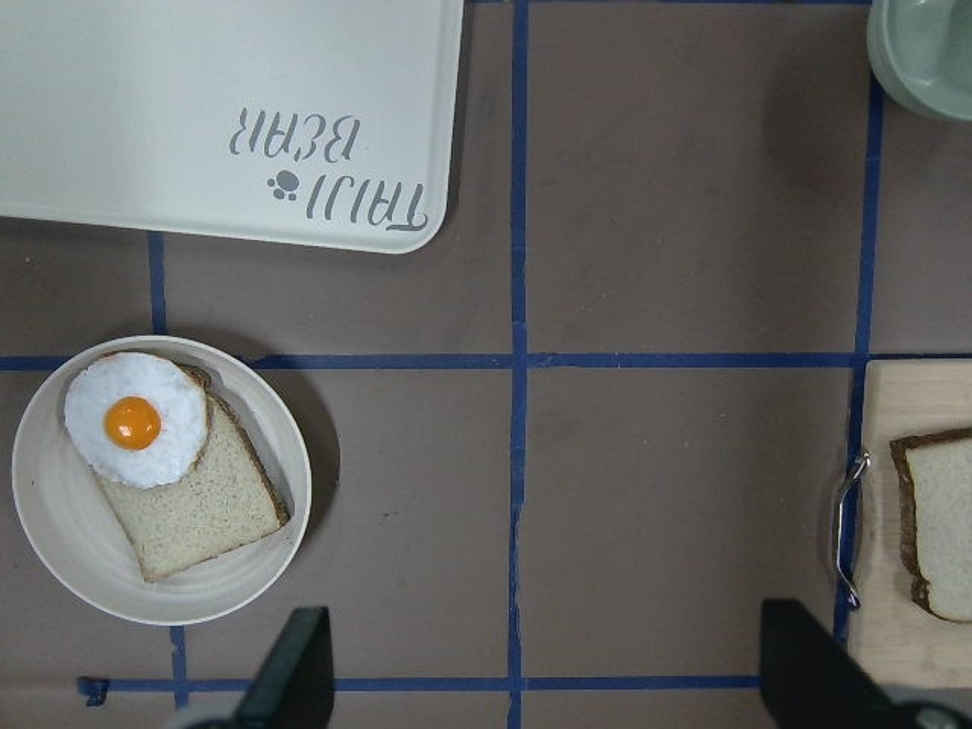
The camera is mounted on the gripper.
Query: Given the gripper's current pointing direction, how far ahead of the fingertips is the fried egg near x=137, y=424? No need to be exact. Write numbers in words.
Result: Two hundred ninety-five millimetres.
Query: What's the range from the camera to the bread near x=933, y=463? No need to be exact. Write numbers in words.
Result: Four hundred seventy-five millimetres.
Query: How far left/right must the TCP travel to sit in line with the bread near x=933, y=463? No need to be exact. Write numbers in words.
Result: Two hundred eighty-seven millimetres to the right.
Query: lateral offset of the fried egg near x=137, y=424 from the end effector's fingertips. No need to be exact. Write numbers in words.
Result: Two hundred forty millimetres to the left.
